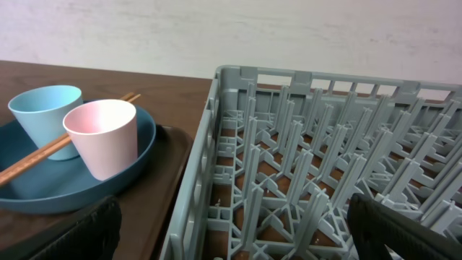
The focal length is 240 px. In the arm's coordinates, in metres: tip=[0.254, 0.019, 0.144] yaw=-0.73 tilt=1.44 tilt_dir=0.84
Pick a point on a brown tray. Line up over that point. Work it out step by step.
Brown tray: at (146, 198)
Where the gripper would land: below the picture
Offset right in the picture ≈ -0.093 m
Offset up in the picture ≈ 0.130 m
Picture right, in the arm's axes = (cos(yaw), sin(yaw)) = (cos(-0.73), sin(-0.73)) = (0.745, -0.667)
Picture up, in the arm's axes = (-sin(yaw), cos(yaw)) = (0.667, 0.745)
Move = offset right × picture right + offset up × picture up = -0.093 × (0.745, -0.667) + 0.130 × (0.667, 0.745) = (0.017, 0.159) m
Target = tip + move = (0.254, 0.019) + (0.017, 0.159) = (0.271, 0.178) m
Length of the move = √(0.017² + 0.159²) = 0.160 m
Lined up already (within 0.02 m)? 0.160 ≥ 0.02, so no
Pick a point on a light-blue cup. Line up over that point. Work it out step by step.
Light-blue cup: at (42, 100)
Where the gripper would land: below the picture
Offset right in the picture ≈ -0.253 m
Offset up in the picture ≈ 0.221 m
Picture right, in the arm's axes = (cos(yaw), sin(yaw)) = (cos(-0.73), sin(-0.73)) = (0.745, -0.667)
Picture up, in the arm's axes = (-sin(yaw), cos(yaw)) = (0.667, 0.745)
Move = offset right × picture right + offset up × picture up = -0.253 × (0.745, -0.667) + 0.221 × (0.667, 0.745) = (-0.041, 0.333) m
Target = tip + move = (0.254, 0.019) + (-0.041, 0.333) = (0.213, 0.352) m
Length of the move = √((-0.041)² + 0.333²) = 0.336 m
Lined up already (within 0.02 m)? 0.336 ≥ 0.02, so no
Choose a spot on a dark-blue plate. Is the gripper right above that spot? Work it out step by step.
Dark-blue plate: at (56, 188)
Where the gripper would land: below the picture
Offset right in the picture ≈ -0.205 m
Offset up in the picture ≈ 0.136 m
Picture right, in the arm's axes = (cos(yaw), sin(yaw)) = (cos(-0.73), sin(-0.73)) = (0.745, -0.667)
Picture up, in the arm's axes = (-sin(yaw), cos(yaw)) = (0.667, 0.745)
Move = offset right × picture right + offset up × picture up = -0.205 × (0.745, -0.667) + 0.136 × (0.667, 0.745) = (-0.062, 0.238) m
Target = tip + move = (0.254, 0.019) + (-0.062, 0.238) = (0.192, 0.257) m
Length of the move = √((-0.062)² + 0.238²) = 0.246 m
Lined up (within 0.02 m)? 0.246 ≥ 0.02, so no
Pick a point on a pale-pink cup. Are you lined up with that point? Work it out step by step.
Pale-pink cup: at (99, 123)
Where the gripper would land: below the picture
Offset right in the picture ≈ -0.164 m
Offset up in the picture ≈ 0.193 m
Picture right, in the arm's axes = (cos(yaw), sin(yaw)) = (cos(-0.73), sin(-0.73)) = (0.745, -0.667)
Picture up, in the arm's axes = (-sin(yaw), cos(yaw)) = (0.667, 0.745)
Move = offset right × picture right + offset up × picture up = -0.164 × (0.745, -0.667) + 0.193 × (0.667, 0.745) = (0.007, 0.253) m
Target = tip + move = (0.254, 0.019) + (0.007, 0.253) = (0.261, 0.272) m
Length of the move = √(0.007² + 0.253²) = 0.253 m
Lined up (within 0.02 m)? 0.253 ≥ 0.02, so no
